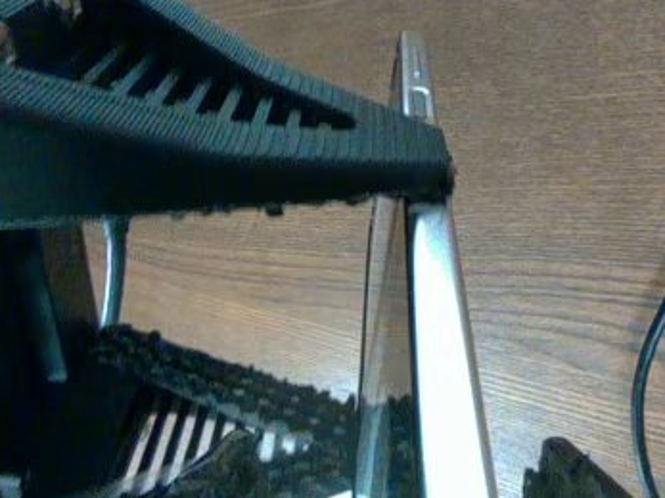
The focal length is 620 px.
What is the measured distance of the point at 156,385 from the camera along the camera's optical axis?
15.4cm

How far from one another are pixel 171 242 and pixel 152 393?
1.060 ft

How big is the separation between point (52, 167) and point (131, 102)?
0.039 ft

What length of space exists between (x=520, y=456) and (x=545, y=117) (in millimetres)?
144

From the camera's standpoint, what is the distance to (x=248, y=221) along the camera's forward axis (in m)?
0.400

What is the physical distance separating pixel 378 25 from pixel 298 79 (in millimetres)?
238

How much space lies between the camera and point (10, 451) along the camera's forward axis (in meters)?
0.138

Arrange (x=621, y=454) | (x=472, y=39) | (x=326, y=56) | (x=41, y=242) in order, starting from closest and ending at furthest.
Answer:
(x=41, y=242) < (x=621, y=454) < (x=472, y=39) < (x=326, y=56)

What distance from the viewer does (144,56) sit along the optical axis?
10.4 centimetres

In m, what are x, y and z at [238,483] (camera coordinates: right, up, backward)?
(-0.012, -0.032, -0.086)

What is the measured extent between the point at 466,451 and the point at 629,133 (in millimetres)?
204

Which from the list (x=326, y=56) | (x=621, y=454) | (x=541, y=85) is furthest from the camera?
(x=326, y=56)

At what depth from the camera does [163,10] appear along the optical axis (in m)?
0.103

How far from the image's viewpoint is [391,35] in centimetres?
31.3

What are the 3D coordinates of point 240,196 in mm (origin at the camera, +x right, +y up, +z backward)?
(-12, 7, -83)

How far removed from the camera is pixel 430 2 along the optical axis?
295 mm

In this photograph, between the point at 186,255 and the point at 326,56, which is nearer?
the point at 326,56

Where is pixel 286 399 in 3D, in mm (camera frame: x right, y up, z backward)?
(-10, -35, -150)

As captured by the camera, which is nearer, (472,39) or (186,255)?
(472,39)

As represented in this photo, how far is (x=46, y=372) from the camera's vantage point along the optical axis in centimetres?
15.1

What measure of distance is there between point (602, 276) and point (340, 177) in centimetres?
18.1

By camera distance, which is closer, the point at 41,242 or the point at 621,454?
the point at 41,242

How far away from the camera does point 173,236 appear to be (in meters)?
0.465
